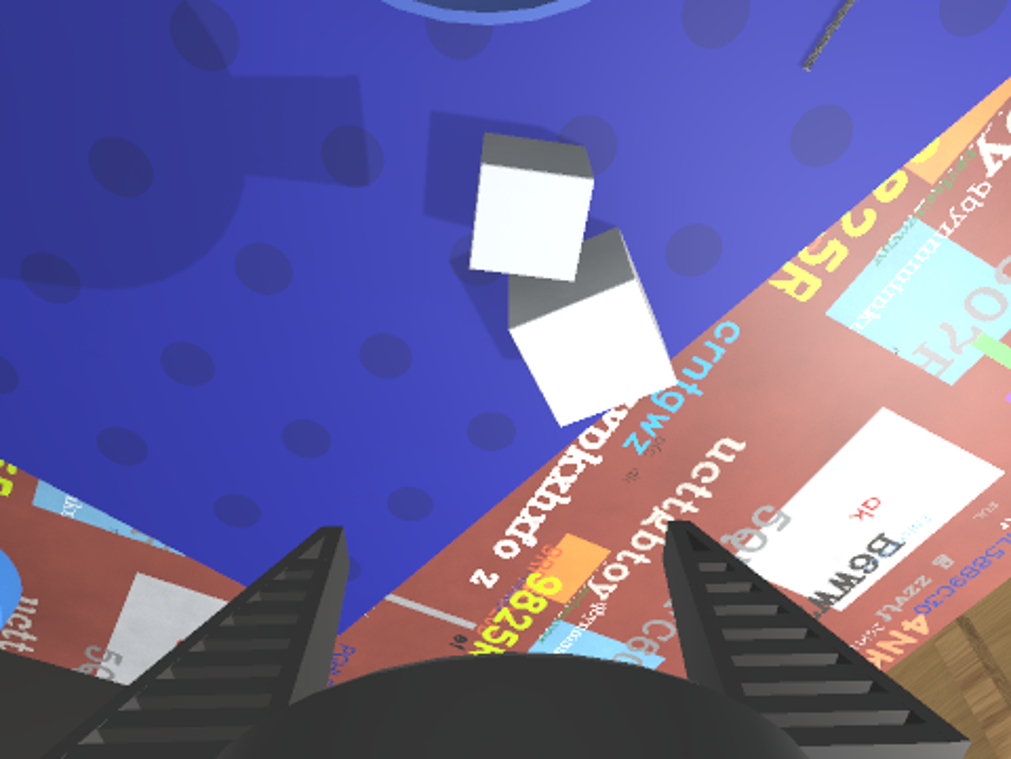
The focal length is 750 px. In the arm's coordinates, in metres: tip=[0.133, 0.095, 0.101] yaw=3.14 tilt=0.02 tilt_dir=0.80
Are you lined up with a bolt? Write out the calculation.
Bolt: at (828, 34)
Where the gripper would land: (508, 238)
Offset right in the picture ≈ 0.103 m
Offset up in the picture ≈ 0.070 m
Picture right, in the arm's axes = (cos(yaw), sin(yaw)) = (cos(3.14), sin(3.14)) = (-1.000, 0.002)
Picture up, in the arm's axes = (-sin(yaw), cos(yaw)) = (-0.002, -1.000)
Move = offset right × picture right + offset up × picture up = 0.103 × (-1.000, 0.002) + 0.070 × (-0.002, -1.000) = (-0.103, -0.070) m
Target = tip + move = (0.133, 0.095) + (-0.103, -0.070) = (0.030, 0.025) m
Distance to move = √((-0.103)² + (-0.070)²) = 0.125 m
Lined up (within 0.02 m)? 0.125 ≥ 0.02, so no
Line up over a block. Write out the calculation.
Block: at (531, 207)
Where the gripper would land: (508, 238)
Offset right in the picture ≈ 0.008 m
Offset up in the picture ≈ 0.025 m
Picture right, in the arm's axes = (cos(yaw), sin(yaw)) = (cos(3.14), sin(3.14)) = (-1.000, 0.002)
Picture up, in the arm's axes = (-sin(yaw), cos(yaw)) = (-0.002, -1.000)
Move = offset right × picture right + offset up × picture up = 0.008 × (-1.000, 0.002) + 0.025 × (-0.002, -1.000) = (-0.008, -0.025) m
Target = tip + move = (0.133, 0.095) + (-0.008, -0.025) = (0.125, 0.070) m
Distance to move = √((-0.008)² + (-0.025)²) = 0.026 m
Already lined up (within 0.02 m)? 0.026 ≥ 0.02, so no
